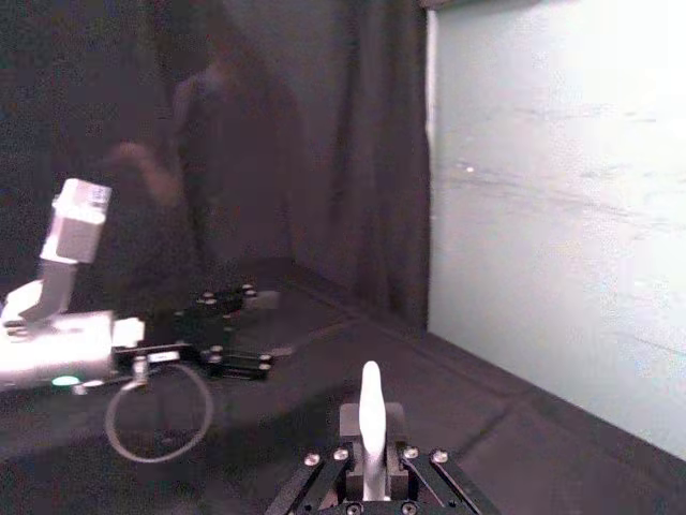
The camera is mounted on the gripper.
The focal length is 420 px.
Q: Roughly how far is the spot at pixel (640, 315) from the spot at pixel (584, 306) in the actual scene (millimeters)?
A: 83 millimeters
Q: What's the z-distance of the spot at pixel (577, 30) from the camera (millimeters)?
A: 634 millimeters
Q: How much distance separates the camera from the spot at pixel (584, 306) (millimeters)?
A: 725 millimeters
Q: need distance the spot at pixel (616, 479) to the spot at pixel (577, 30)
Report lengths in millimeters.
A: 613 millimeters
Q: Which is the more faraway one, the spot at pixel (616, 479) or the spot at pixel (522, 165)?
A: The spot at pixel (522, 165)
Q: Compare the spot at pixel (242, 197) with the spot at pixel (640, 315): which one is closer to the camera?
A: The spot at pixel (640, 315)
